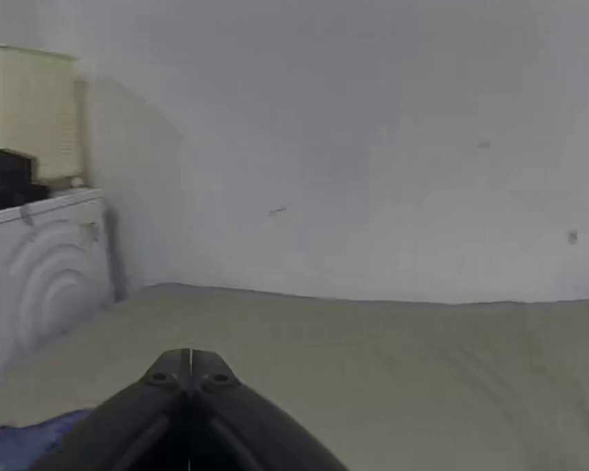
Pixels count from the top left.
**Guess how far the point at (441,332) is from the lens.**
About 96.1 centimetres

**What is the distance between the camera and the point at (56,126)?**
About 110.1 centimetres

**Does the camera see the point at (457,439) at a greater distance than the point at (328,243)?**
No

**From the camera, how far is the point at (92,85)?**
About 125.5 centimetres

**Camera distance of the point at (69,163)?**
About 118.3 centimetres

